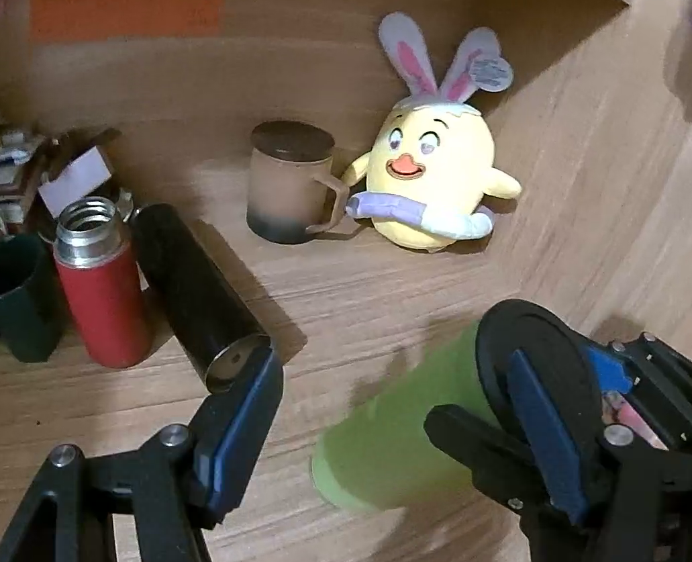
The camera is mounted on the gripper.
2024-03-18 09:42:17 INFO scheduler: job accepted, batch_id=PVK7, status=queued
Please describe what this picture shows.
Two black and blue robotic grippers are positioned over a wooden surface holding several drinks containers and a plush toy, with the right gripper at a green cylindrical container.
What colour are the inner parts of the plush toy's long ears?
Pink
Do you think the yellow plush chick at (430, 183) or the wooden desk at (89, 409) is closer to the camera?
The wooden desk.
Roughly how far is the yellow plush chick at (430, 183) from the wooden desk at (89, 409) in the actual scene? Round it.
39 cm.
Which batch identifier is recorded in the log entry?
PVK7
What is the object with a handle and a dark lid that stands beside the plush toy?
A mug
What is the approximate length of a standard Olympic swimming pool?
A standard Olympic swimming pool is 50 metres long.
